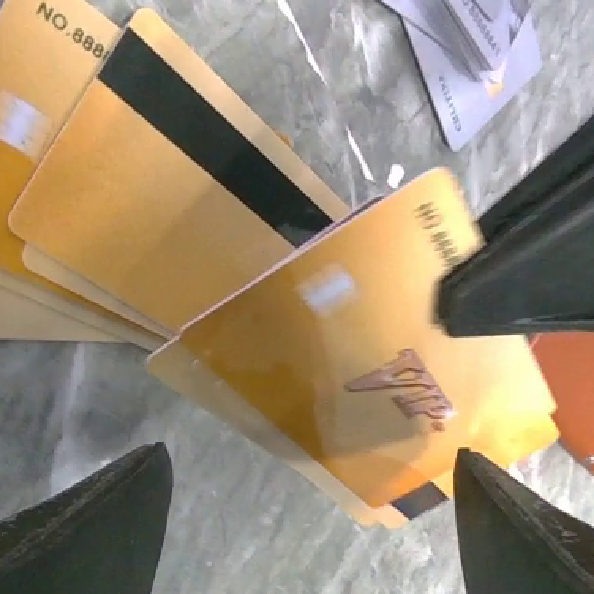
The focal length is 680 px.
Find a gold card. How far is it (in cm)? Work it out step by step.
Position in the image: (169, 201)
Opposite edges: (68, 285), (247, 106)
Apparent size = √((247 - 68)² + (285 - 106)²) = 253 px
Actual size ≈ 5.8 cm
Depth = focal length · actual size / apparent size = 680 · 5.8 / 253 = 15.6 cm
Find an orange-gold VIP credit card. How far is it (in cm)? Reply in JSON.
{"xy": [383, 394], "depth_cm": 14.3}
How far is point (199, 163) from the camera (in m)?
0.153
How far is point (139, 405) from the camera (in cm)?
16.2
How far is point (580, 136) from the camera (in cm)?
12.0
